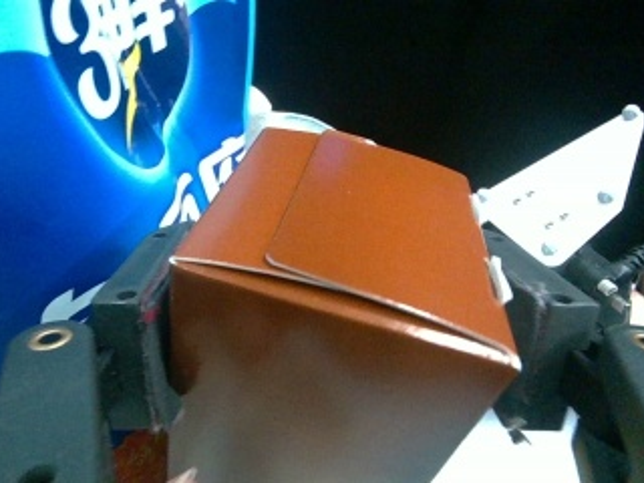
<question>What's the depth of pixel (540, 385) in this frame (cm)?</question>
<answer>8.1</answer>
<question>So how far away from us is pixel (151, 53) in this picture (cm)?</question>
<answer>10.9</answer>
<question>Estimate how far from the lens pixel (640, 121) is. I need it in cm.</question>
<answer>21.7</answer>
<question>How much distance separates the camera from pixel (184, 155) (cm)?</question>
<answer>13.6</answer>
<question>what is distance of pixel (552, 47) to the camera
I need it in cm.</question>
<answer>80.8</answer>
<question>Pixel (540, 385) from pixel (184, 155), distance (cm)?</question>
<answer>11.2</answer>
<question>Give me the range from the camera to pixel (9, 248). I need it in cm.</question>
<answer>7.1</answer>
